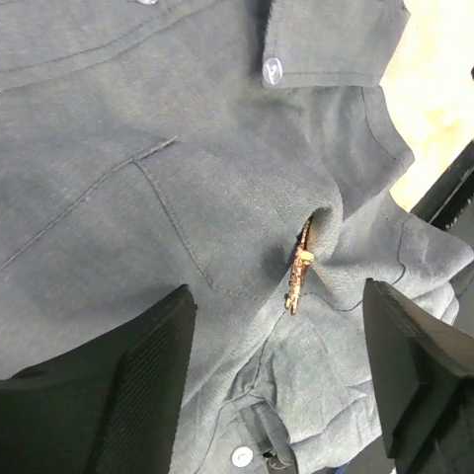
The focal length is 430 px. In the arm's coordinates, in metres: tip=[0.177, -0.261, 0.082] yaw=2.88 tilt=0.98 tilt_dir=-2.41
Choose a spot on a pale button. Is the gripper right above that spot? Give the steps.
Pale button: pixel (244, 454)
Where the gripper would land: (249, 282)
Gap right in the image: about 0.028 m
Gap up in the image: about -0.107 m
Image right, in the arm's axes = (cos(yaw), sin(yaw)) = (cos(2.88), sin(2.88)) = (-0.966, 0.259)
Image up, in the arm's axes = (-sin(yaw), cos(yaw)) = (-0.259, -0.966)
Move = gap right * image right + gap up * image up = 0.028 * (-0.966, 0.259) + (-0.107) * (-0.259, -0.966) = (0.001, 0.111) m
New position = tip + move = (0.177, -0.261) + (0.001, 0.111) = (0.178, -0.150) m
Length of the move = sqrt(0.001^2 + 0.111^2) = 0.111 m
Lined up (within 0.02 m)? 0.111 >= 0.02, so no
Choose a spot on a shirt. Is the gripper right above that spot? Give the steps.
Shirt: pixel (98, 170)
Where the gripper would land: (249, 282)
Gap right in the image: about -0.055 m
Gap up in the image: about 0.041 m
Image right, in the arm's axes = (cos(yaw), sin(yaw)) = (cos(2.88), sin(2.88)) = (-0.966, 0.259)
Image up, in the arm's axes = (-sin(yaw), cos(yaw)) = (-0.259, -0.966)
Move = gap right * image right + gap up * image up = -0.055 * (-0.966, 0.259) + 0.041 * (-0.259, -0.966) = (0.043, -0.054) m
New position = tip + move = (0.177, -0.261) + (0.043, -0.054) = (0.220, -0.315) m
Length of the move = sqrt(0.043^2 + (-0.054)^2) = 0.069 m
Lined up (within 0.02 m)? 0.069 >= 0.02, so no
